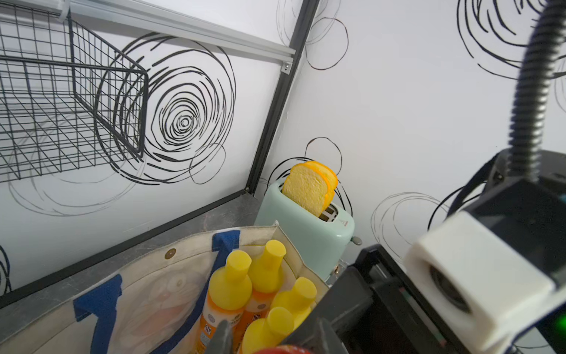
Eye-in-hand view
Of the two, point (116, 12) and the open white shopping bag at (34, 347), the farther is point (116, 12).
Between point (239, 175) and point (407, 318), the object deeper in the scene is point (239, 175).
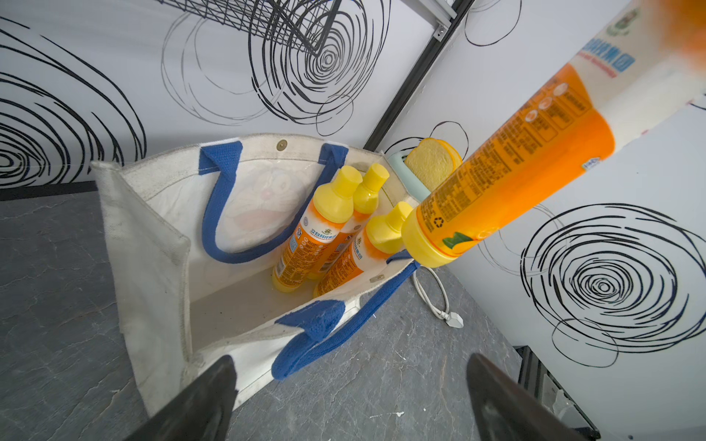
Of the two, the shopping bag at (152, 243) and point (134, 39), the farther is point (134, 39).
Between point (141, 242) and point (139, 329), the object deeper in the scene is point (139, 329).
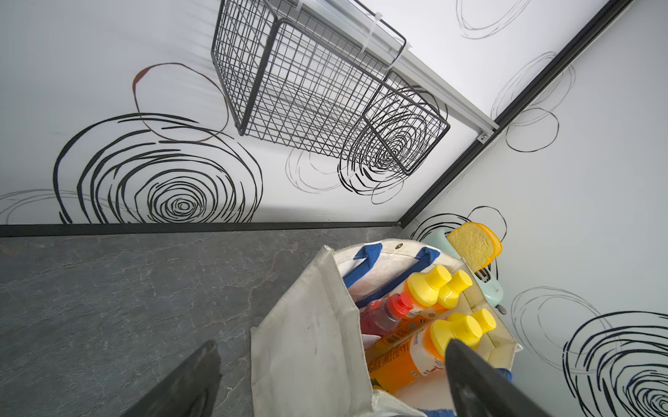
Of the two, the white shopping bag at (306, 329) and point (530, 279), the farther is point (530, 279).
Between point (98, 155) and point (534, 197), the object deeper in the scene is point (534, 197).
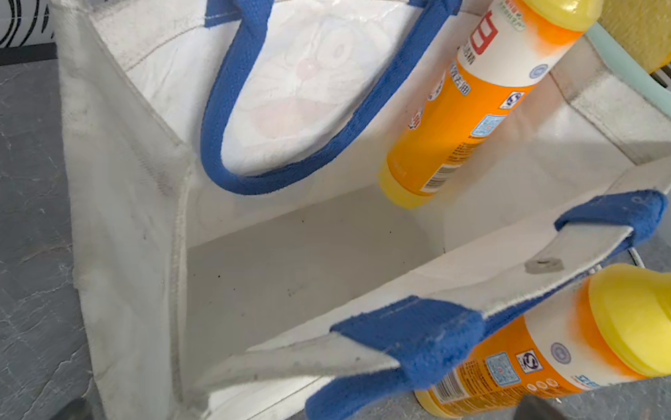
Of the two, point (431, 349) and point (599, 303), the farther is point (599, 303).
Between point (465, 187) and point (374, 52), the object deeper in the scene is point (465, 187).
